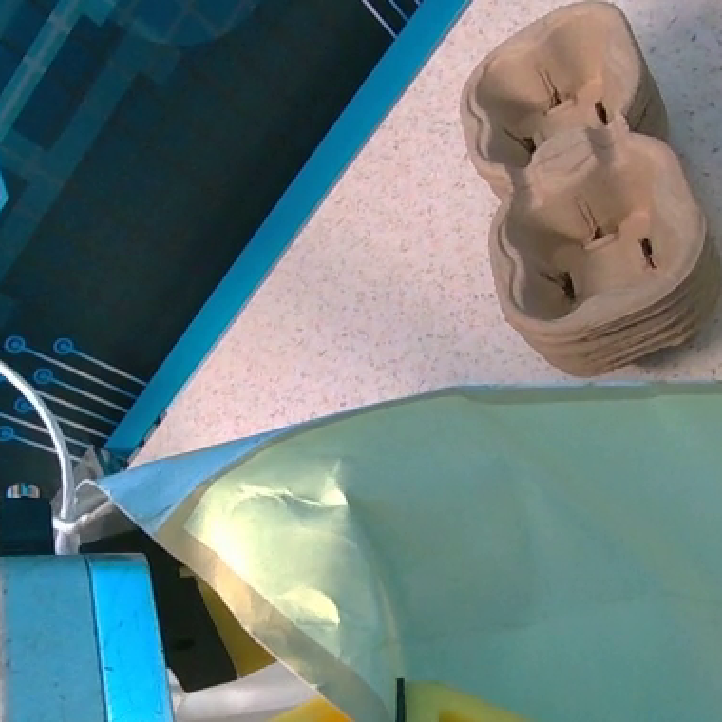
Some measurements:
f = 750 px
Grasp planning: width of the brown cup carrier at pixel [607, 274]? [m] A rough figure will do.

0.10 m.

